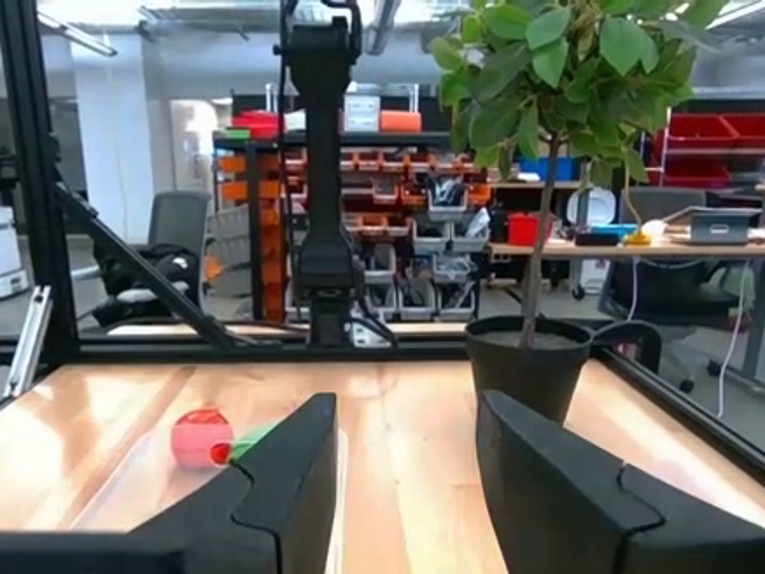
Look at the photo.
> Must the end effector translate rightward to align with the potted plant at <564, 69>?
yes
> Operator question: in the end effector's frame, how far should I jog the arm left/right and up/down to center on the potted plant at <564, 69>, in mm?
right by 139 mm; up by 80 mm
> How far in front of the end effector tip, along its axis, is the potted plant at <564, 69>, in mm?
335 mm
